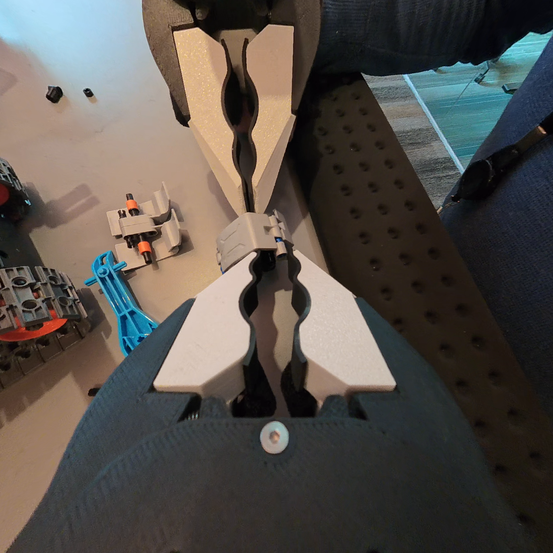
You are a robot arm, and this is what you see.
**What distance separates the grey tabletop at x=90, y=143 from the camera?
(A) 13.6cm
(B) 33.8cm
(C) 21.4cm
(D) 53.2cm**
C

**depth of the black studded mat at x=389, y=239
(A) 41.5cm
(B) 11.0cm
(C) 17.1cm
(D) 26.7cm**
C

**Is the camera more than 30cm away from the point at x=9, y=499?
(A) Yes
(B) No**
B

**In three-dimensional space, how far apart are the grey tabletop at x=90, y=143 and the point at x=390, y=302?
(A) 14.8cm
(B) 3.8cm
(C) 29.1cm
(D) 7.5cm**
C

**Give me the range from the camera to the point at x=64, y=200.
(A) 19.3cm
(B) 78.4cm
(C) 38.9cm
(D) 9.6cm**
A

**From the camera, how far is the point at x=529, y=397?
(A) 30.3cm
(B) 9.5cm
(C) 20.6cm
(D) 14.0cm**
D

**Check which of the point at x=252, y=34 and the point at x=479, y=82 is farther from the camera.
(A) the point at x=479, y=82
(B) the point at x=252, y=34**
A

